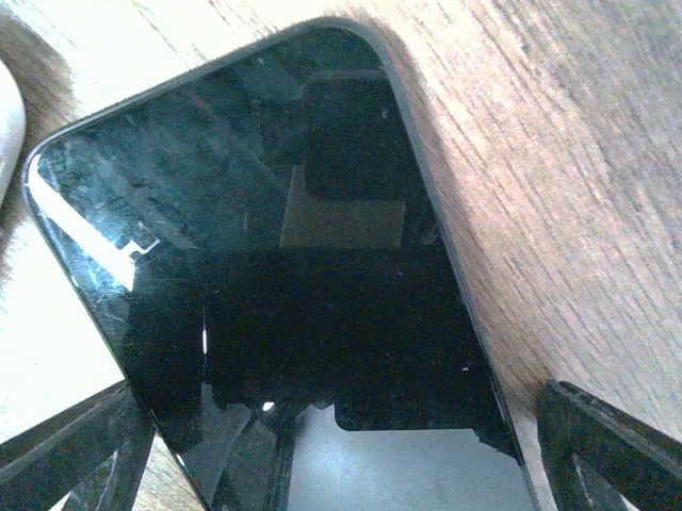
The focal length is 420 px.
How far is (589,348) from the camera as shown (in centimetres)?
9.3

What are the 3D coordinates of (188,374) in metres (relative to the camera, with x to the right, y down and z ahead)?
(-0.031, 0.025, 0.086)

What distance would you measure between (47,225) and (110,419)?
39 mm

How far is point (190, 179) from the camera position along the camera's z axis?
7.4cm

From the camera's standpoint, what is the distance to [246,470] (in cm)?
9.4

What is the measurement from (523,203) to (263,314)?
5.6cm

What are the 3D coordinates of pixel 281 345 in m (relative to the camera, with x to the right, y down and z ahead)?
(-0.012, 0.018, 0.084)

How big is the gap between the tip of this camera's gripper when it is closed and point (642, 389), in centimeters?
6.9

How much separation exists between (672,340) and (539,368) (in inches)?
1.18

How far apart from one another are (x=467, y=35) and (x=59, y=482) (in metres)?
0.102

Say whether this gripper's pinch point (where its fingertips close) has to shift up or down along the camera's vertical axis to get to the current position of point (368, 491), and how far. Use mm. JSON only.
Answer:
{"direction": "down", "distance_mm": 20}

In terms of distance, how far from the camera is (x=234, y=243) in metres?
0.078

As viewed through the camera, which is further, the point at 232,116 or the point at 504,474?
the point at 504,474

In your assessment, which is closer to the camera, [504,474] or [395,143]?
[395,143]

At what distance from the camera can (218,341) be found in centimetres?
8.4

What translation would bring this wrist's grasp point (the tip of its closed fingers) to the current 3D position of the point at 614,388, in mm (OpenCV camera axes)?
(63, -4, 1)

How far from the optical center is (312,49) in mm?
69

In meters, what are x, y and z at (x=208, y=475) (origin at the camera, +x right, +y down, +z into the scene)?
(-0.030, 0.051, 0.095)

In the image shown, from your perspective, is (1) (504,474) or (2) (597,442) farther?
(1) (504,474)

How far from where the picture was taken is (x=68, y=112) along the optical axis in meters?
0.078

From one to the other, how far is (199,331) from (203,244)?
0.060 feet

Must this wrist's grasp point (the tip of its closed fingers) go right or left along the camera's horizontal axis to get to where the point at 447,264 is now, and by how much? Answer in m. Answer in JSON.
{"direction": "right", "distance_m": 0.019}

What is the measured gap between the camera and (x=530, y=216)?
84mm

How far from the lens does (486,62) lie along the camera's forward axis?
7.6 cm

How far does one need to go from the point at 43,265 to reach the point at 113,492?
4.8 centimetres
